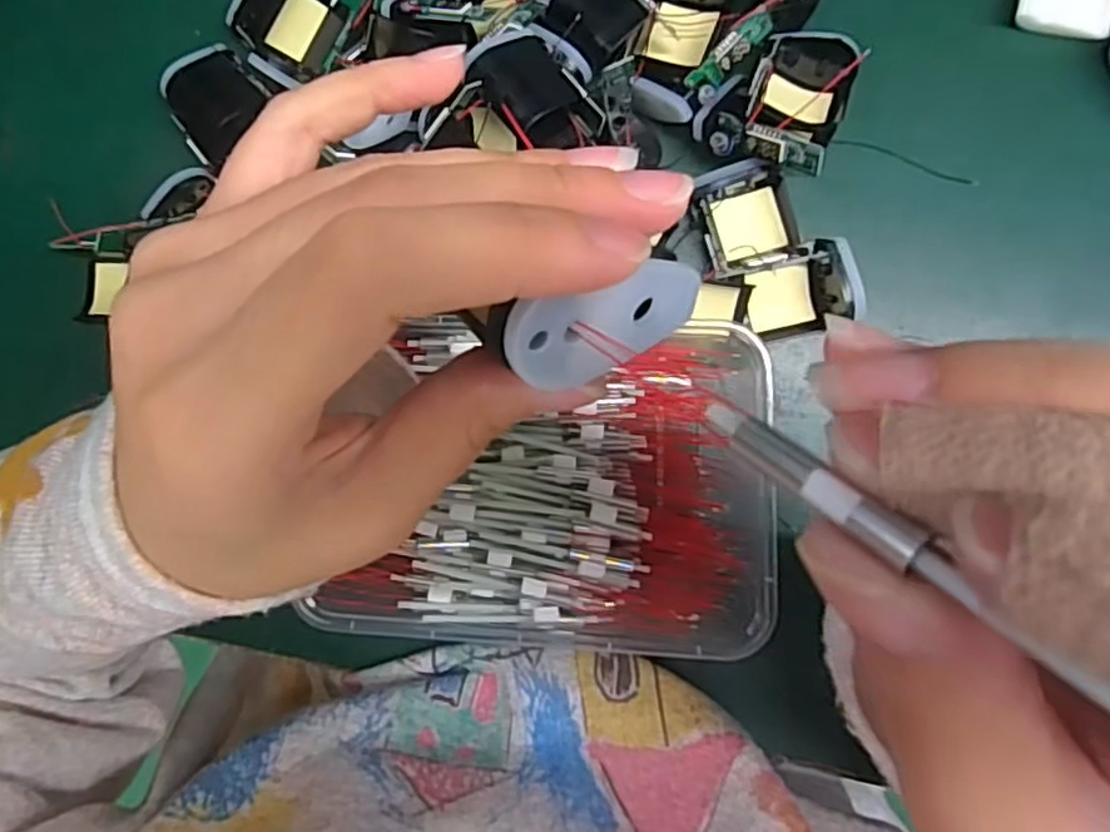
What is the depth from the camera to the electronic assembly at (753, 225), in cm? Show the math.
Edges: (729, 164), (759, 266)
Physical size parallel to the image plane: about 4.2 cm
Size in the image = sqrt((759 - 729)^2 + (266 - 164)^2) = 106 px
Focal length: about 770 px
Distance = focal length * physical size / size in the image = 770 * 4.2 / 106 = 30.5 cm
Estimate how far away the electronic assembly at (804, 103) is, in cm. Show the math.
Edges: (828, 32), (783, 167)
Physical size parallel to the image plane: about 5.4 cm
Size in the image = sqrt((828 - 783)^2 + (167 - 32)^2) = 142 px
Distance = focal length * physical size / size in the image = 770 * 5.4 / 142 = 29.3 cm
